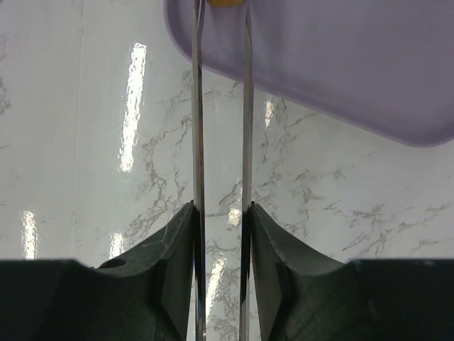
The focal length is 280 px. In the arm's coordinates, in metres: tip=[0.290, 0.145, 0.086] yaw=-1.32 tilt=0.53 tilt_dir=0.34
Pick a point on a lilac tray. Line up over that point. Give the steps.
Lilac tray: pixel (369, 63)
Where the gripper would land: (227, 164)
Gap right in the image ≈ 0.097 m
Gap up in the image ≈ 0.075 m
Image right, in the arm's axes = (cos(yaw), sin(yaw)) = (cos(-1.32), sin(-1.32)) = (0.248, -0.969)
Image up, in the arm's axes = (-sin(yaw), cos(yaw)) = (0.969, 0.248)
Move = gap right × image right + gap up × image up = 0.097 × (0.248, -0.969) + 0.075 × (0.969, 0.248) = (0.097, -0.075) m
Target = tip + move = (0.290, 0.145) + (0.097, -0.075) = (0.387, 0.070) m
Length of the move = √(0.097² + (-0.075)²) = 0.123 m
Lined up before the move (within 0.02 m)? 0.123 ≥ 0.02, so no
